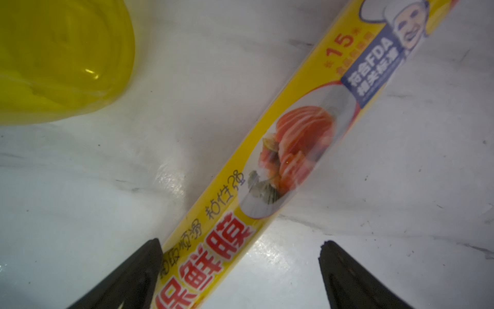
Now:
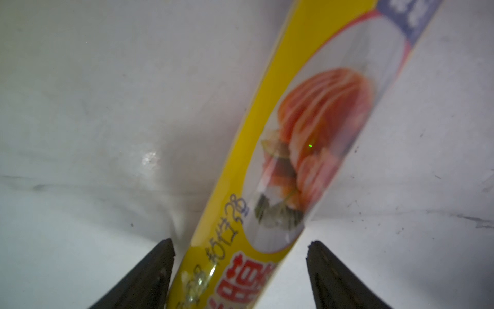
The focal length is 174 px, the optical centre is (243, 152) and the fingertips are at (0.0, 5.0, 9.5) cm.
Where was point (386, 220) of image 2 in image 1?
[396, 242]
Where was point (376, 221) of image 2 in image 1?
[388, 241]
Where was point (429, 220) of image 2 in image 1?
[437, 245]
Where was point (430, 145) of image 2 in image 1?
[427, 179]
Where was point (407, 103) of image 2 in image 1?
[403, 145]
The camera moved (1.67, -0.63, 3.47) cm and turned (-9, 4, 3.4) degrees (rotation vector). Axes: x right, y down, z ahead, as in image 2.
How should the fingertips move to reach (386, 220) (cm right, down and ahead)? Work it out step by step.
Match in image 1: (396, 242)
Lens distortion: small, but non-square pixels can throw off triangulation
Estimated depth ≈ 11.2 cm
Right of the camera ≈ 9.3 cm
Down from the camera ≈ 4.2 cm
Offset = (right, down, depth) − fingertips = (9.3, 4.2, 11.2) − (0.0, 5.0, 9.5) = (9.3, -0.8, 1.7) cm
Between the fingers? no
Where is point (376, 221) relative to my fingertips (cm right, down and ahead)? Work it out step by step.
Match in image 1: (388, 241)
Lens distortion: small
With the camera's turn undone = (388, 241) rotated by (9, -4, -3.4) degrees = (365, 198)
Disparity in y = 198 − 221 = -23 px
Pixels from centre = 198 − 152 = 46 px
Depth = (focal length × move down − pixels from centre × move ahead) / disparity = (174 × (-0.63) − 46 × 3.47) / (-23) = (-109.62 − 159.62) / (-23) = -269.24 / (-23) = 11.7 cm
Right of the camera ≈ 9.0 cm
Down from the camera ≈ 4.4 cm
Offset = (right, down, depth) − fingertips = (9.0, 4.4, 11.7) − (0.0, 5.0, 9.5) = (9.0, -0.6, 2.2) cm
Between the fingers? no
